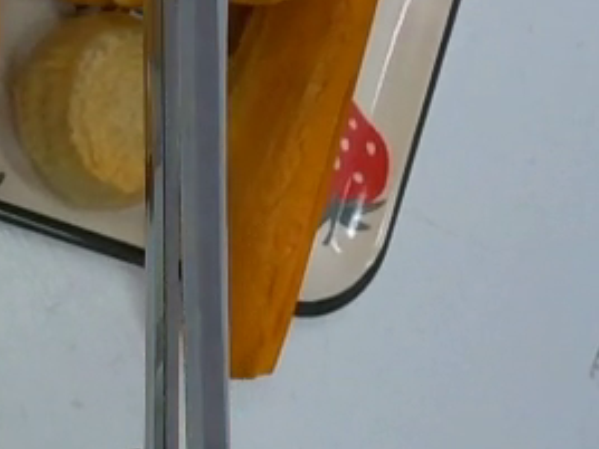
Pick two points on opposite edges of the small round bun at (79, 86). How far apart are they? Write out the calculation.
Physical span ~ 6.4 cm
Endpoints: (79, 16), (79, 206)
Apparent span = 206 - 16 = 190 px
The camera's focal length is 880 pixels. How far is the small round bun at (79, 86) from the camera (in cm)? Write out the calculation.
Distance = focal length * physical span / apparent span = 880 * 6.4 / 190 = 29.6 cm
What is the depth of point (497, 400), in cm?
47.4
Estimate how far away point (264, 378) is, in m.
0.393
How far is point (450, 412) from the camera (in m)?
0.457
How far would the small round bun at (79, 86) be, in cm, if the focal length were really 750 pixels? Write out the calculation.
Distance = focal length * physical span / apparent span = 750 * 6.4 / 190 = 25.3 cm
